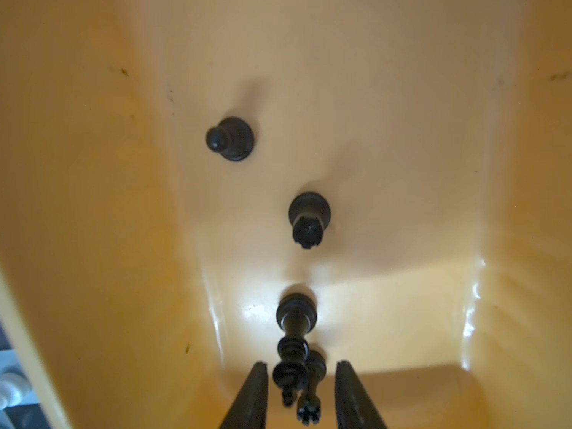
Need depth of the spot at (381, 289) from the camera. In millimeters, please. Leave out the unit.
118
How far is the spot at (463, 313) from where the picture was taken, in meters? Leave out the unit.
0.118
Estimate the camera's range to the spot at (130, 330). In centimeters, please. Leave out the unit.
8.9
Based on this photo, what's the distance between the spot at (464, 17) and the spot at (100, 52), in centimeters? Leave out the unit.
12.2
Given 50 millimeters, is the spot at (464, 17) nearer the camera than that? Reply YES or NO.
NO
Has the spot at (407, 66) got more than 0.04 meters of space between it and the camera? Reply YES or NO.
YES
